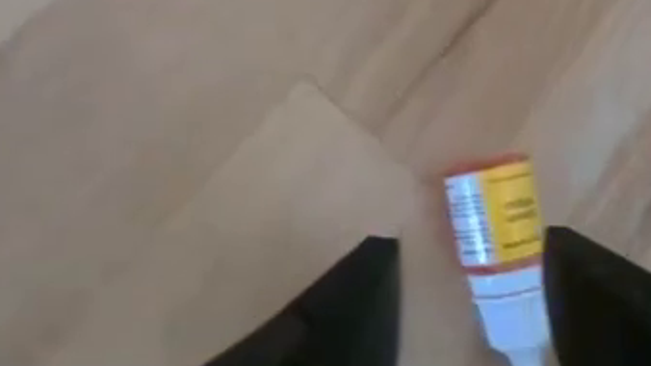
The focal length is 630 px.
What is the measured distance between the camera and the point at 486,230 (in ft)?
0.420

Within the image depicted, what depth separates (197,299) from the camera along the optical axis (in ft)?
0.438

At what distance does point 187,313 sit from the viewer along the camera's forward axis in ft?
0.437

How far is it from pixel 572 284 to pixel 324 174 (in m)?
0.066

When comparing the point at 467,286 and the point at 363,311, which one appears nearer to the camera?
the point at 363,311

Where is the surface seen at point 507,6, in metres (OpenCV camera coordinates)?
(0.046, -0.044, 0.150)

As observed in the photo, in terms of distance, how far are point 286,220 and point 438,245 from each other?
1.38 inches

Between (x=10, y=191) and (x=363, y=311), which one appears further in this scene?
(x=10, y=191)

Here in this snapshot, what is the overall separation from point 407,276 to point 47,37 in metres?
0.091

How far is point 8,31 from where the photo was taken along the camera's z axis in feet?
0.435

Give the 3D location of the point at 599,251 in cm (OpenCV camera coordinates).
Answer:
(4.2, 1.1, 9.0)

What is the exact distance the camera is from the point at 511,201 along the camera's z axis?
128 mm

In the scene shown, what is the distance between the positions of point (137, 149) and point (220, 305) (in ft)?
0.119

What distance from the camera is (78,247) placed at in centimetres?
13.1

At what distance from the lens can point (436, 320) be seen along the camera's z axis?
141 mm

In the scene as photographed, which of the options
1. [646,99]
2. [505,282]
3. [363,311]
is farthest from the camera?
[646,99]

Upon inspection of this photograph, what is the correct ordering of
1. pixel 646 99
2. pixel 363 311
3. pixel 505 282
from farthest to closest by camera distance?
1. pixel 646 99
2. pixel 505 282
3. pixel 363 311

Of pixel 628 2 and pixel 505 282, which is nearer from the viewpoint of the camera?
pixel 505 282

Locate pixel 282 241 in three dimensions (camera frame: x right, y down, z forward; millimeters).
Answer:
(-9, 12, 137)

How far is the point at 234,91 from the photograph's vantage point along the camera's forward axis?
0.453 ft

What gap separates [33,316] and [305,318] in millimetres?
78

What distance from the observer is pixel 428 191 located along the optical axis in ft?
0.469
